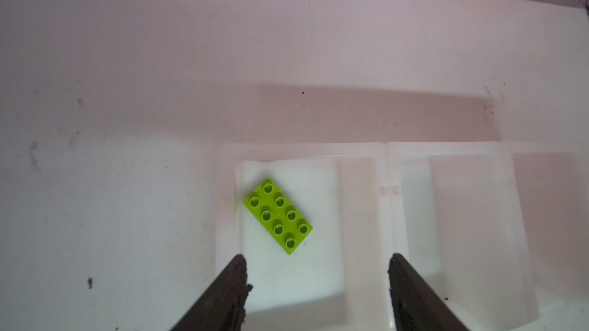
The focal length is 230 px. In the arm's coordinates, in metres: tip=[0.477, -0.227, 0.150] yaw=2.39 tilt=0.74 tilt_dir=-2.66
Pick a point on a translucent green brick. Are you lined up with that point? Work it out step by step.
Translucent green brick: at (268, 203)
Going straight down, the gripper lands at: (278, 230)
Offset right in the image ≈ -0.011 m
Offset up in the image ≈ 0.022 m
Image right, in the arm's axes = (cos(yaw), sin(yaw)) = (cos(2.39), sin(2.39)) = (-0.731, 0.683)
Image up, in the arm's axes = (-sin(yaw), cos(yaw)) = (-0.683, -0.731)
Move = offset right · image right + offset up · image up = -0.011 · (-0.731, 0.683) + 0.022 · (-0.683, -0.731) = (-0.007, -0.024) m
Target = tip + move = (0.477, -0.227) + (-0.007, -0.024) = (0.470, -0.251) m
Distance to move = √((-0.007)² + (-0.024)²) = 0.025 m
Lined up (within 0.02 m)? 0.025 ≥ 0.02, so no
